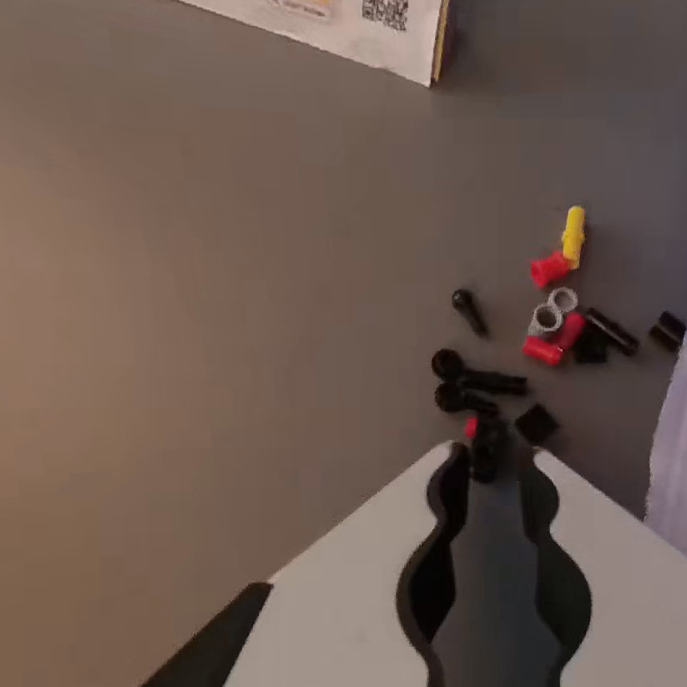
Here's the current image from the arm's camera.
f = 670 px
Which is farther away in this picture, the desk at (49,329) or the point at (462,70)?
the point at (462,70)

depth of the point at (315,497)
approximately 159 mm

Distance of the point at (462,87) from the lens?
approximately 209 mm

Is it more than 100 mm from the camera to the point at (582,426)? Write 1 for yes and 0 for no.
1

